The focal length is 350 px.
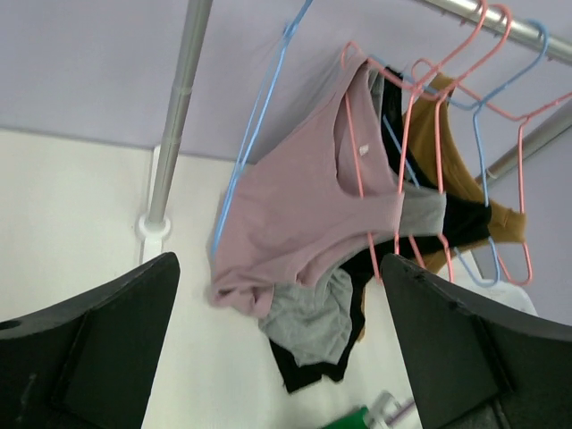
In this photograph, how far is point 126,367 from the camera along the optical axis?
100 mm

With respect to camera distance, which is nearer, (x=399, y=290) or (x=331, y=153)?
(x=399, y=290)

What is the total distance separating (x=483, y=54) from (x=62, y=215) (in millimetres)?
795

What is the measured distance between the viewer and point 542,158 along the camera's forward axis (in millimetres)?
856

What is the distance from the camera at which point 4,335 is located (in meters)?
0.065

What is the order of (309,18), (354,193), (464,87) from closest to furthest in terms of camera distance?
(354,193) → (309,18) → (464,87)

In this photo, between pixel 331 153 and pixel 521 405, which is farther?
pixel 331 153

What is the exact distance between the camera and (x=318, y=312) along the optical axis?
62.6 cm

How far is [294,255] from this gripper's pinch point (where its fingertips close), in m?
0.385

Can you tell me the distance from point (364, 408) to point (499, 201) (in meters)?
0.690

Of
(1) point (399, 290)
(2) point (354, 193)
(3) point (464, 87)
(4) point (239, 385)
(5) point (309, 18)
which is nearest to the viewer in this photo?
(1) point (399, 290)

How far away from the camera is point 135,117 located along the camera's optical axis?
2.123 ft

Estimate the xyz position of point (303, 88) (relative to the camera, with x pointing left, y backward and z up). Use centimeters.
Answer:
(-2.9, -63.6, 23.7)

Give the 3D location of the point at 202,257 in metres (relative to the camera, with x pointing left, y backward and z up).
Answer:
(0.158, -0.647, -0.074)

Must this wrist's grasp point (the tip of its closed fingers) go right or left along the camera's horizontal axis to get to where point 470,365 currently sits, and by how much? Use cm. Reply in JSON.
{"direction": "right", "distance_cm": 4.5}

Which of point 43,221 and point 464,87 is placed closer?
point 43,221

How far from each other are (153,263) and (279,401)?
52.5 cm

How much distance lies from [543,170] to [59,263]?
1.059 meters

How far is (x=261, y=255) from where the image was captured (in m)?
0.620

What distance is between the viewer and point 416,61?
0.612 m

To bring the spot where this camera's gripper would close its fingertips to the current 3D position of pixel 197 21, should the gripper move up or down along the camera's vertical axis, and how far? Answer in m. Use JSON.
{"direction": "up", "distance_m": 0.198}

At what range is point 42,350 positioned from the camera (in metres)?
0.065

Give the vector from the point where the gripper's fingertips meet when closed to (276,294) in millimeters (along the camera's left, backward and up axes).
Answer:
(17, -458, -114)

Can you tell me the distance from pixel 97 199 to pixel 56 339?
0.638 metres

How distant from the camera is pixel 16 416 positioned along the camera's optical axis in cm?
6.3

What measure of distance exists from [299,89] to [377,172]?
27.7cm

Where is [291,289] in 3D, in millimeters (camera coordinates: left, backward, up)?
(-8, -596, -122)
